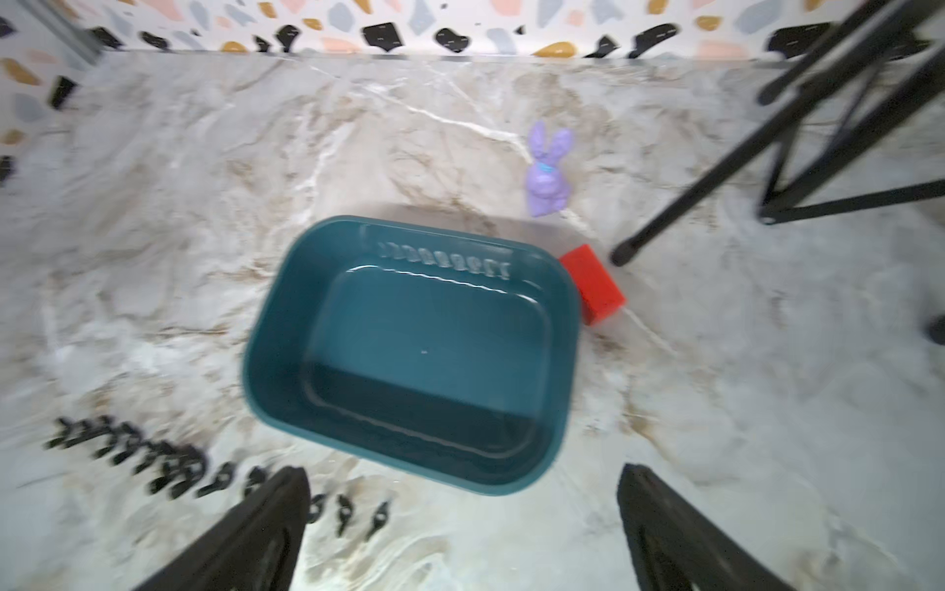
Operator: You're trying to reach the box at column 425, row 327. Move left or right?
Robot: Left.
Operator: Forward gap along the gripper's axis between gripper tips and the box at column 425, row 327?
Robot: 0.200m.
